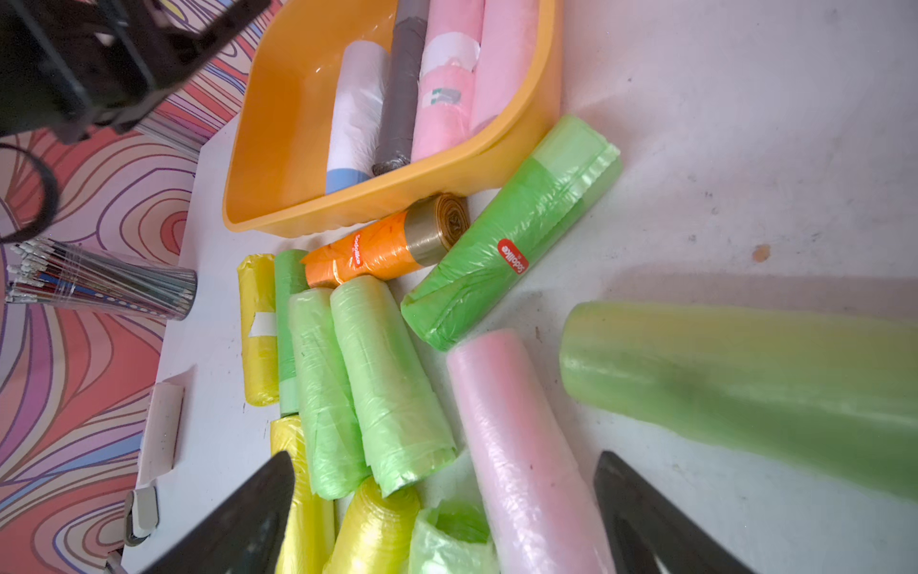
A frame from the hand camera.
Operator: What's the sideways correction so the jaws line up with the orange-yellow storage box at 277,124? I need it in centimeters.
Robot: 21.1 centimetres to the left
Operator: Should the jaws be shifted right to match up with the pink roll?
Robot: yes
Operator: Which way in the onboard image, up or down, gets the tool pointing at the orange-yellow storage box?
Robot: up
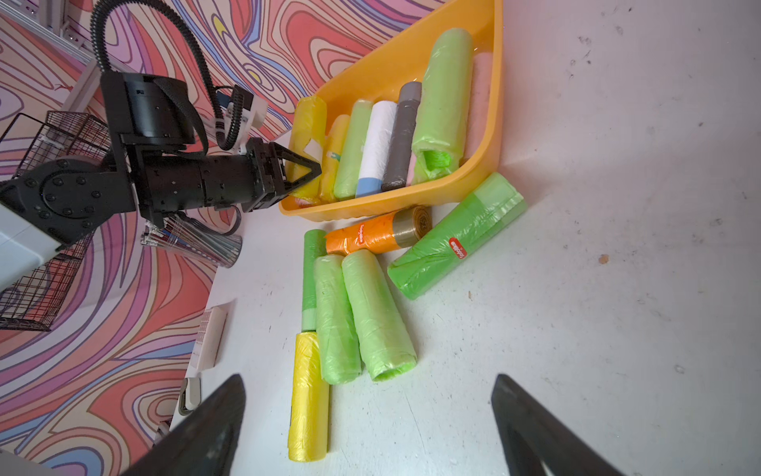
Operator: What's the sideways correction so the jaws line up with the pale green roll at 353,147? I need it in centimeters.
Robot: 2.5 centimetres to the left
Operator: Should the jaws be shifted right to match up with the loose yellow roll at 308,395?
Robot: no
Operator: Which way in the onboard image, up or down, gets the tool pointing at the loose yellow roll at 308,395?
Robot: down
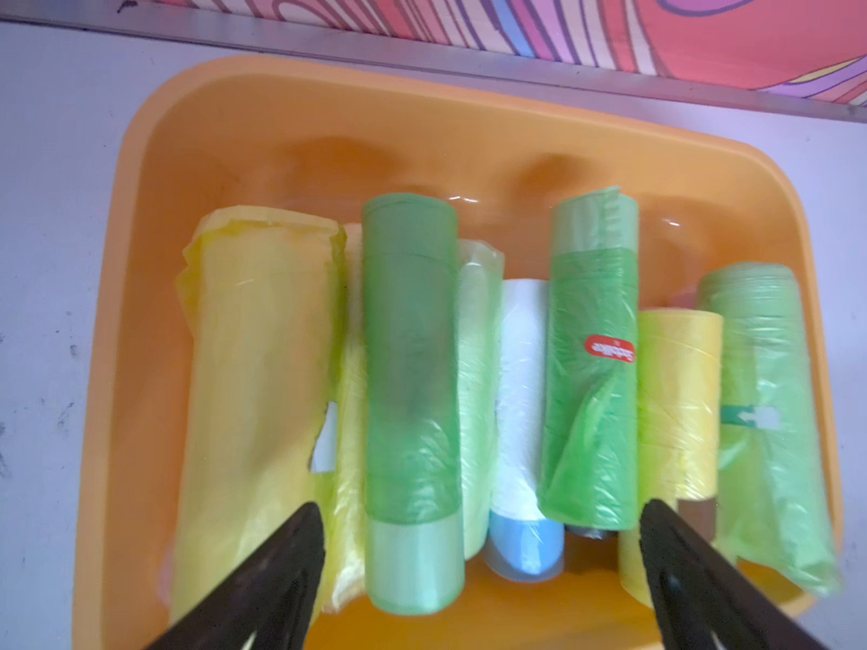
Operator: What's the sideways correction so the jaws line up with the slim yellow roll at 680,394? I need it in centimeters.
Robot: 9.6 centimetres to the right
Operator: Should the jaws be shifted right to match up with the crinkly green roll at 767,422?
Robot: yes
